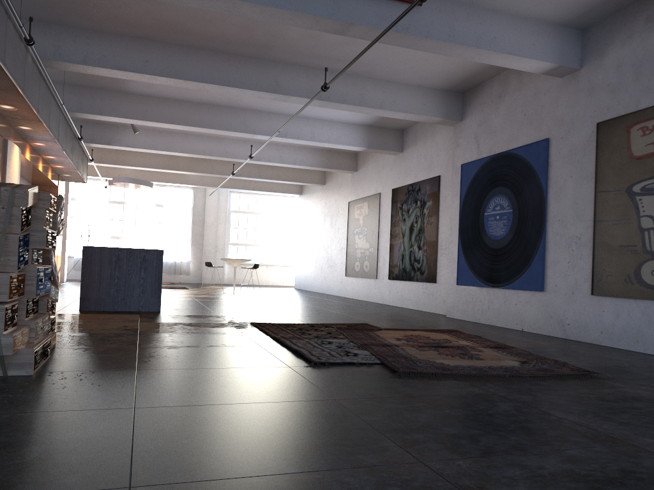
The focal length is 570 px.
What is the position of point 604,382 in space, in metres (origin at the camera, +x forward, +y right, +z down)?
(4.26, 1.91, 0.94)

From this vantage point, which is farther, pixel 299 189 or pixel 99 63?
pixel 299 189

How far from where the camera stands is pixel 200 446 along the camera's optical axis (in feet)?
7.76

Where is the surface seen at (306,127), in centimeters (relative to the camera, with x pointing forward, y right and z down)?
(1199, -94, -275)

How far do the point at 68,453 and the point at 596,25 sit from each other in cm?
735

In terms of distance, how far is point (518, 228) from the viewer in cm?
830

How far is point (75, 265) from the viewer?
20.5 meters

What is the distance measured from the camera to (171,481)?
6.49ft

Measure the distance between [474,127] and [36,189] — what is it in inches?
285

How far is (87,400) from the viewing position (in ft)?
10.1

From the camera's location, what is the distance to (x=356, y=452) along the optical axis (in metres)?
2.38

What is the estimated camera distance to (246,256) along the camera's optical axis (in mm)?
23203

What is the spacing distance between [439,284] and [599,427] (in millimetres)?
7976

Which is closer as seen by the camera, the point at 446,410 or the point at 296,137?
the point at 446,410

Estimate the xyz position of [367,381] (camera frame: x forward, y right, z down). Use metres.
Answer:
(3.90, 0.11, 0.86)

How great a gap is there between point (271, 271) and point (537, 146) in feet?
54.8

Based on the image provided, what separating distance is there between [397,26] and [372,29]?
11.6 inches

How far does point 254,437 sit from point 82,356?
2521 mm

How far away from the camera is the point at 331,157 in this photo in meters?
15.2

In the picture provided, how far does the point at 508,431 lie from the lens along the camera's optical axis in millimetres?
2796

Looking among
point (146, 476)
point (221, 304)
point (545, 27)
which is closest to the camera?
point (146, 476)

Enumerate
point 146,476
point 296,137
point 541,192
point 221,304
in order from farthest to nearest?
1. point 296,137
2. point 221,304
3. point 541,192
4. point 146,476

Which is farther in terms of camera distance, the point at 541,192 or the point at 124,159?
the point at 124,159
